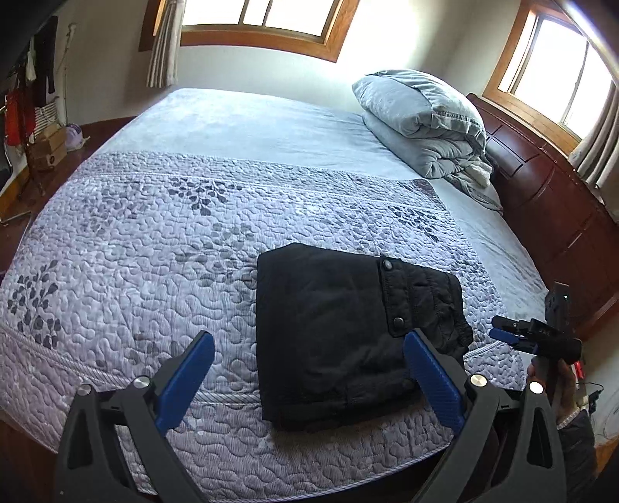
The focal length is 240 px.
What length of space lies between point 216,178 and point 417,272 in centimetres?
51.1

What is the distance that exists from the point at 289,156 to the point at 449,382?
79.3cm

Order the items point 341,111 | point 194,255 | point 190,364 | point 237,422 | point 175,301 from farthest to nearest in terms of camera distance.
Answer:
1. point 341,111
2. point 194,255
3. point 175,301
4. point 237,422
5. point 190,364

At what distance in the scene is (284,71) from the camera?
1461mm

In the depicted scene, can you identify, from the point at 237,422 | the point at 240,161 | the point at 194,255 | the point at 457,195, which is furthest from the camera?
the point at 457,195

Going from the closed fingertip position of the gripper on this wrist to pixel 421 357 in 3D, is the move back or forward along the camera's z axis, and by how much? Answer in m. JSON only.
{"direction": "back", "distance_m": 0.037}

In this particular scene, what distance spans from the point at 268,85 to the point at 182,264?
187.4 centimetres

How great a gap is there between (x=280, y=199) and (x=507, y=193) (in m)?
1.357

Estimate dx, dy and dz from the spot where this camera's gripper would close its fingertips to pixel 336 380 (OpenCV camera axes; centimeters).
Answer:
(2.9, 9.1, 10.5)

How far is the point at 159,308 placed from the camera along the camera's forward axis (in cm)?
29.1

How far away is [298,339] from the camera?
0.258 m

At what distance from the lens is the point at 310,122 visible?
1036 millimetres

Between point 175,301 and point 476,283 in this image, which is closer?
point 175,301

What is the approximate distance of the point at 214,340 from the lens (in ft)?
0.961

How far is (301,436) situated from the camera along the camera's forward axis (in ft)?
0.805

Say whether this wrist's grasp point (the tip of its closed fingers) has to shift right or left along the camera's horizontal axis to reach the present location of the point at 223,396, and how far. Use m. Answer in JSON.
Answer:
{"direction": "left", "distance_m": 0.107}

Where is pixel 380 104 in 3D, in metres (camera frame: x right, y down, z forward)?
(0.368, -0.815, 0.984)

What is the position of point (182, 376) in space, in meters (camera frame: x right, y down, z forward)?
(-0.050, 0.044, 0.077)

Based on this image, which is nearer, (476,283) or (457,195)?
(476,283)

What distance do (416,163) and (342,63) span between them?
1.332 m

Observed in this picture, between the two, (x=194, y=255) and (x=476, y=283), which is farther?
(x=476, y=283)

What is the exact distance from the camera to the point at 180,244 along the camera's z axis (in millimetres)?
377

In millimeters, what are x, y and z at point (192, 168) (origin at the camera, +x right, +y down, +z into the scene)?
(-315, -259, 559)

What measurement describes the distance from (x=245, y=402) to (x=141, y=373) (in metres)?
0.143

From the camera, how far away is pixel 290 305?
0.917 feet

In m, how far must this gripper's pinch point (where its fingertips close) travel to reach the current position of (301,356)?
0.134

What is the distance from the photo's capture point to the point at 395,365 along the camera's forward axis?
26.7 centimetres
